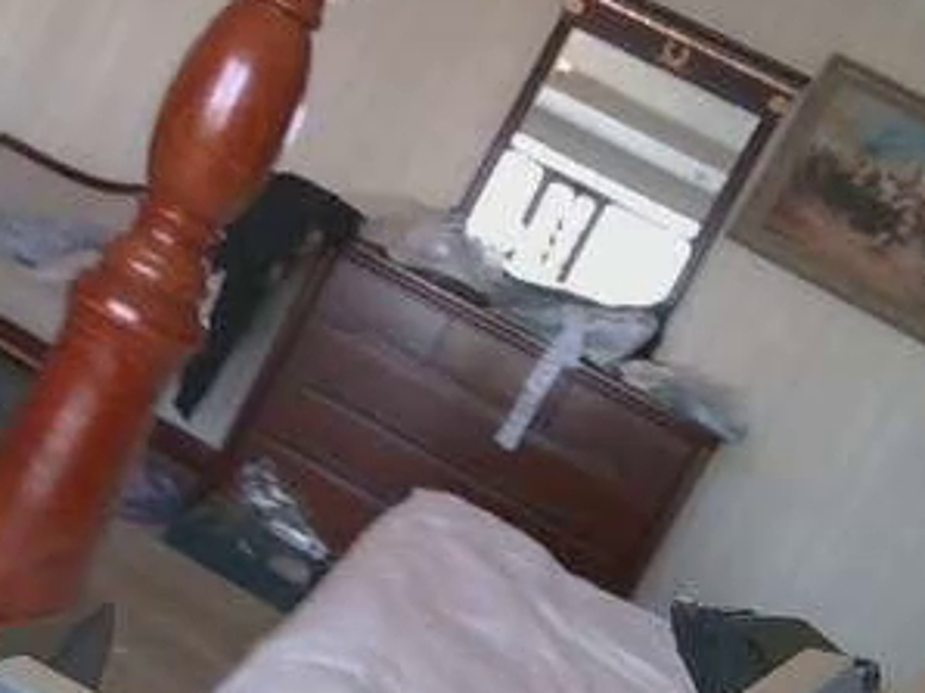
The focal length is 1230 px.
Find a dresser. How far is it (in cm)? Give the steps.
Pixel: (398, 377)
Edges: (282, 361), (648, 559)
Size in pixels = sqrt((648 - 282)^2 + (559 - 361)^2) = 416 px
Physical size ≈ 110.3 cm
Distance = focal length * physical size / size in pixels = 1230 * 110.3 / 416 = 326.1 cm
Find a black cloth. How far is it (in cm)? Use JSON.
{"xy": [296, 219], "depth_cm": 302.5}
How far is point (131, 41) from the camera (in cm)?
392.9
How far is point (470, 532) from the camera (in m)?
1.669
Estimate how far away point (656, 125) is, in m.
3.601
